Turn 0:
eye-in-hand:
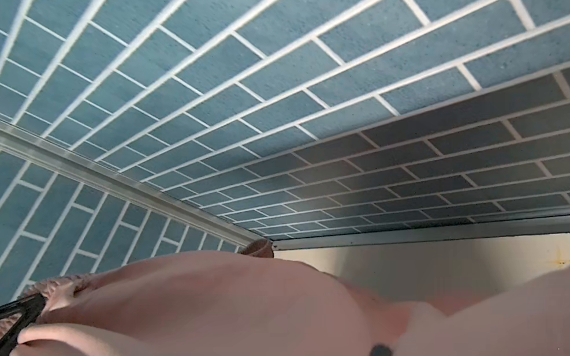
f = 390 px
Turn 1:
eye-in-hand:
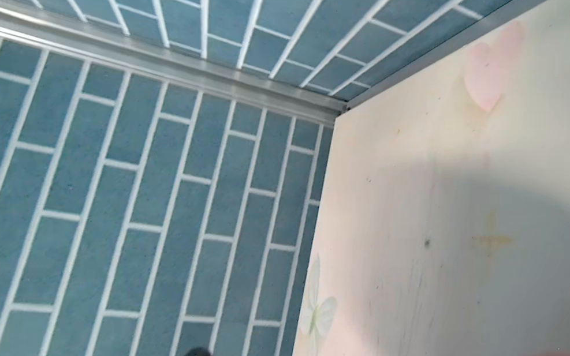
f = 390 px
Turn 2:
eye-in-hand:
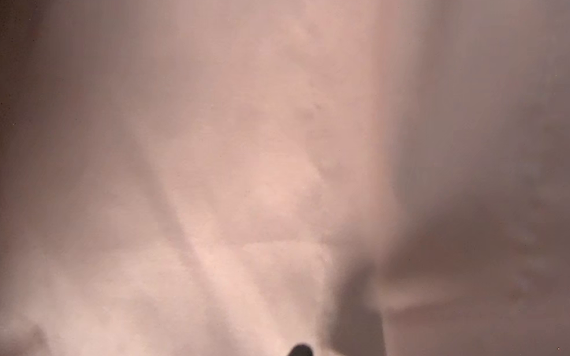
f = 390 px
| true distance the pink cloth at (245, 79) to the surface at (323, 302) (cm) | 6 |
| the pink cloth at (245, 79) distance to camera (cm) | 10 |
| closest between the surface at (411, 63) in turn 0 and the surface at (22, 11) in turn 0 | surface at (411, 63) in turn 0 |
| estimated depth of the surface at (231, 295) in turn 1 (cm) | 53 |
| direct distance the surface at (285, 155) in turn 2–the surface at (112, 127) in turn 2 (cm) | 5 |
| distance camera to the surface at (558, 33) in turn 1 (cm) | 16 |
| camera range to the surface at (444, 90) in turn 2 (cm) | 8 |
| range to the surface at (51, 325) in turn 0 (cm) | 36 |
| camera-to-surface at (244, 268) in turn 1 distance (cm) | 53 |
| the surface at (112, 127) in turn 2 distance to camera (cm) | 13 |
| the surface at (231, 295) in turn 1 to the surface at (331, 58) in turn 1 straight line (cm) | 30 |
